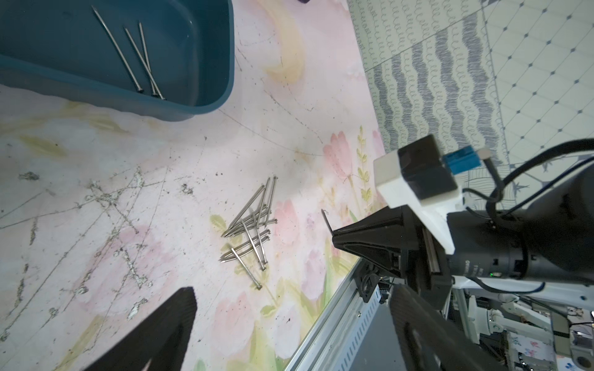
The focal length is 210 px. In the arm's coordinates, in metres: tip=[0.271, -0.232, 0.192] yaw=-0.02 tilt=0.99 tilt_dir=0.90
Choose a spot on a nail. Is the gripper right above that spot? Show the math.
Nail: at (258, 286)
Going straight down, the gripper lands at: (179, 265)
Gap right in the image ≈ 0.101 m
Gap up in the image ≈ -0.032 m
Image right, in the arm's axes = (cos(yaw), sin(yaw)) = (cos(-0.02), sin(-0.02)) = (1.000, -0.020)
Image up, in the arm's axes = (-sin(yaw), cos(yaw)) = (0.020, 1.000)
Move = gap right · image right + gap up · image up = 0.101 · (1.000, -0.020) + (-0.032) · (0.020, 1.000) = (0.100, -0.034) m
Target = tip + move = (0.271, -0.232) + (0.100, -0.034) = (0.371, -0.266) m
Length of the move = √(0.100² + (-0.034)²) = 0.106 m
Lined up (within 0.02 m)? 0.106 ≥ 0.02, so no
